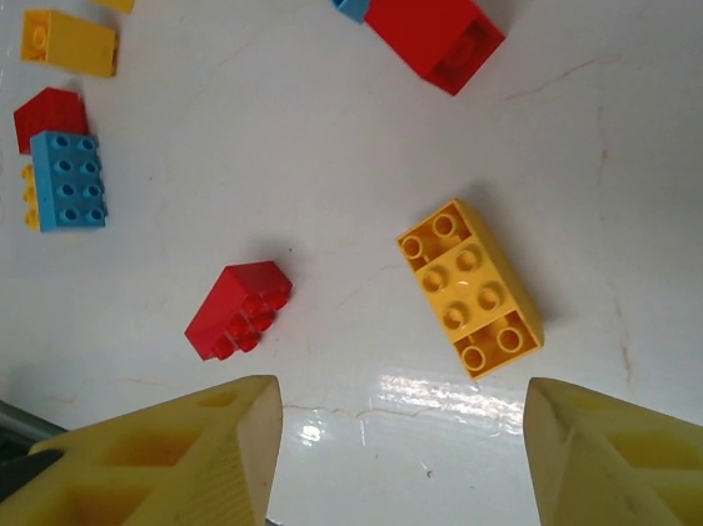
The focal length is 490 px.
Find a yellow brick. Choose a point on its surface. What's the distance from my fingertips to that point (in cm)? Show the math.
Where the fingertips would meet: pixel (403, 401), depth ≈ 9.4 cm
Yellow brick: pixel (58, 39), depth ≈ 28.9 cm
Ahead = object depth - fingertip depth = 28.9 - 9.4 = 19.5 cm
Right of the fingertips ≈ -20.3 cm
Down from the fingertips ≈ -14.5 cm
Distance = √(ahead² + right² + down²) = √(19.5² + (-20.3)² + (-14.5)²) = 31.7 cm
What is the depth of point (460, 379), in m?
0.21
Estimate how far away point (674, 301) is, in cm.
16.9
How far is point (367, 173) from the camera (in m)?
0.23
